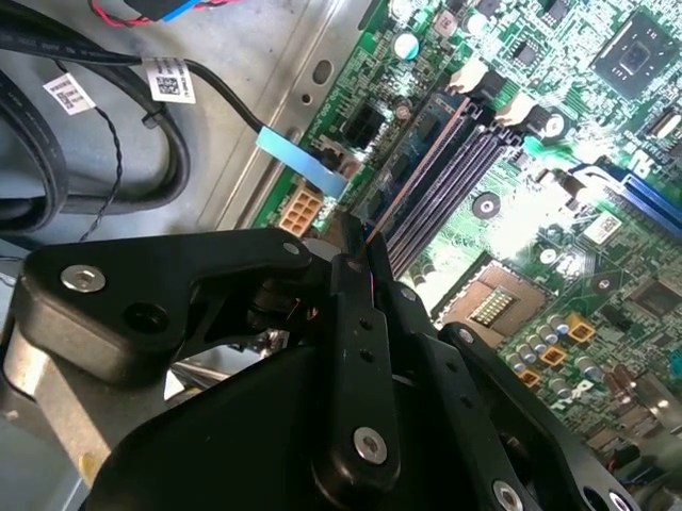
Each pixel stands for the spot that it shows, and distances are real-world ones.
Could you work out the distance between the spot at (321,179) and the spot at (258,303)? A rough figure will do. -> ~0.06 m
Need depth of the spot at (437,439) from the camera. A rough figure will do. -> ~0.08 m
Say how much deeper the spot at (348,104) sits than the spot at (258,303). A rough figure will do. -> ~0.05 m
